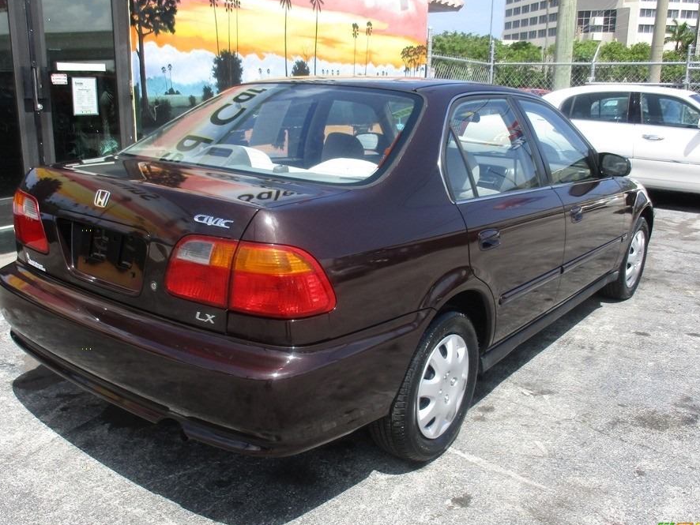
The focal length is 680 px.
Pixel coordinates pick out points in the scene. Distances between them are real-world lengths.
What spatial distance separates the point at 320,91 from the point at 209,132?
0.57 metres

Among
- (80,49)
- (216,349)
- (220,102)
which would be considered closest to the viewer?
(216,349)

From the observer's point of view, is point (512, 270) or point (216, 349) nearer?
point (216, 349)

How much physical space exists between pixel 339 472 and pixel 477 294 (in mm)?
990

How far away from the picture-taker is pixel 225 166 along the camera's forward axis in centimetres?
289

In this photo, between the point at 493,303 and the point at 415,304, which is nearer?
the point at 415,304

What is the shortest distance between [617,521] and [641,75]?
33736 mm

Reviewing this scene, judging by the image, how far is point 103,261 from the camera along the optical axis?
2.58m

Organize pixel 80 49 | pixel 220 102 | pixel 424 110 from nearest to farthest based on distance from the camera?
pixel 424 110, pixel 220 102, pixel 80 49

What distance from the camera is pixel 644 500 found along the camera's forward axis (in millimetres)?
2780

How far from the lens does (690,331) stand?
4.75 meters

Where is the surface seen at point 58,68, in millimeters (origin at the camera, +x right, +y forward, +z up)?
(-2629, 6026, 1755)

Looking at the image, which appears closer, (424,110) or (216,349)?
(216,349)

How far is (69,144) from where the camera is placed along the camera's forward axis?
630cm

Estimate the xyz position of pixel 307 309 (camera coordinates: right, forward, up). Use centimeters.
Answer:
(-14, 222, -15)

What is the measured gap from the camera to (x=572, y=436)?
10.7 ft

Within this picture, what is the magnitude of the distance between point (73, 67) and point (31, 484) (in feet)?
14.9

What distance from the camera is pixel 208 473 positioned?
2846 millimetres

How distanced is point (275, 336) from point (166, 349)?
1.32ft

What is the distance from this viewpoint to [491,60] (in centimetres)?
1296

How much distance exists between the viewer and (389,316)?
2506mm

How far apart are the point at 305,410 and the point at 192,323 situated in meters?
0.49

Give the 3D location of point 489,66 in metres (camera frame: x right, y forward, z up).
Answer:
(2.76, 13.48, 3.88)
